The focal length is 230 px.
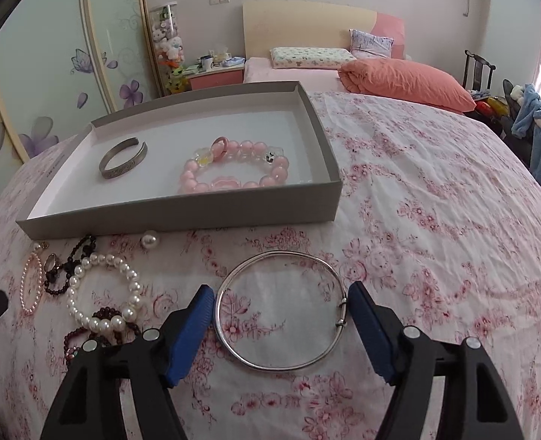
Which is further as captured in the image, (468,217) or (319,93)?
(319,93)

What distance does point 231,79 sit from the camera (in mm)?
1607

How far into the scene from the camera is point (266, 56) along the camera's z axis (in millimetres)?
1682

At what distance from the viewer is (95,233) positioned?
0.151 m

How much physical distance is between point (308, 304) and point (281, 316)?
16 mm

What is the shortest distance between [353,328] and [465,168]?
0.234 m

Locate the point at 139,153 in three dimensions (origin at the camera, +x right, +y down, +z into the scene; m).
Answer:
(-0.142, -0.072, 0.213)

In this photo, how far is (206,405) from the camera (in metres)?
0.084

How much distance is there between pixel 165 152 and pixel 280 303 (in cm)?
19.6

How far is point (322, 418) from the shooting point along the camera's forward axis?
7.7cm

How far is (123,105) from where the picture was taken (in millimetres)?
1313

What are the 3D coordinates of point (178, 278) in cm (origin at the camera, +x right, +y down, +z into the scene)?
(-5.7, 3.5, 13.1)

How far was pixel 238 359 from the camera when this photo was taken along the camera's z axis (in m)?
0.100

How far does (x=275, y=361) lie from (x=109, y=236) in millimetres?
156

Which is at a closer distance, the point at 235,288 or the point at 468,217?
the point at 235,288

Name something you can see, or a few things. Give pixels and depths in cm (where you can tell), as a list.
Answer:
- thin silver bangle [278,311]
- loose pearl [150,239]: 14.2 cm
- white pearl bracelet [102,288]
- grey cardboard tray [181,213]: 13.7 cm
- orange pillow [406,80]: 81.5 cm
- pink bead bracelet [235,168]

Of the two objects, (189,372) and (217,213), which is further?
(217,213)

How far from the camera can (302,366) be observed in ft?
0.315
